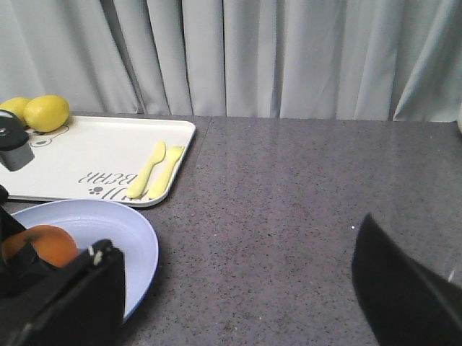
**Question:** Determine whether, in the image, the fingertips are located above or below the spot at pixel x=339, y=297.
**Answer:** above

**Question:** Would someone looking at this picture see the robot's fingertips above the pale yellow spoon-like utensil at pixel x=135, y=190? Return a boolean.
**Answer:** false

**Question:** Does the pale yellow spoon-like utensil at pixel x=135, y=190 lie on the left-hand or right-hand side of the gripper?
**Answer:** left

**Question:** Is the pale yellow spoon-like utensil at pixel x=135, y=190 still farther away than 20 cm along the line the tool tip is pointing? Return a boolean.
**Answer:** true

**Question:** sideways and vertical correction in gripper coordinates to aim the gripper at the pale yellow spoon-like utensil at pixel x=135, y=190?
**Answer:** left: 13.9 cm / down: 14.3 cm

